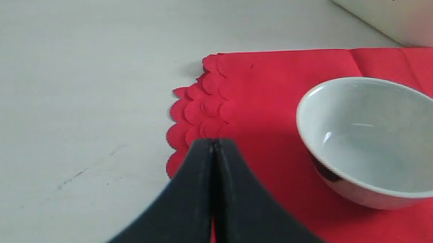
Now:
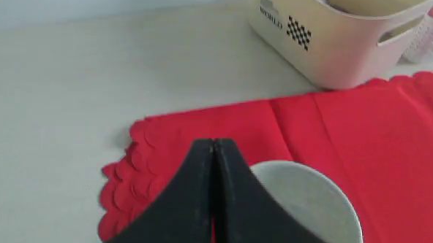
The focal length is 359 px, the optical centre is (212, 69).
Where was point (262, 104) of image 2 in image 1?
[342, 52]
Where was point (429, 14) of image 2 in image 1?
out of view
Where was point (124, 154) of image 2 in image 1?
[195, 81]
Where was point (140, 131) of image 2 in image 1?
[213, 63]
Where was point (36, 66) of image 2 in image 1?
[117, 15]
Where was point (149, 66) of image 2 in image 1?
[223, 21]
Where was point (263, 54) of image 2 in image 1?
[341, 17]
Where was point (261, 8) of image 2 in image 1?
out of view
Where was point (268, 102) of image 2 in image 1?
[348, 51]
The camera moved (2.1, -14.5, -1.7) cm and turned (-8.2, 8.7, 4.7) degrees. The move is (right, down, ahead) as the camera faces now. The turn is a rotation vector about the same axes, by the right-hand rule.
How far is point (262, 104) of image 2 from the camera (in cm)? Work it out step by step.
Same point in image 1: (342, 52)
Lens distortion: small
Without the rotation = (342, 52) rotated by (8.2, -8.7, -4.7) degrees = (281, -7)
Disparity in y = -7 - 104 = -111 px
Pixels from centre = -7 - 69 = -76 px
Depth = (focal length × move down - pixels from centre × move ahead) / disparity = (359 × (-14.5) - (-76) × (-1.7)) / (-111) = (-5205.5 - 129.2) / (-111) = -5334.7 / (-111) = 48.1 cm
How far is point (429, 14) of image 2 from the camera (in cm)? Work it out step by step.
Same point in image 1: out of view, so can't triangulate
Depth by eye ≈ 54.5 cm
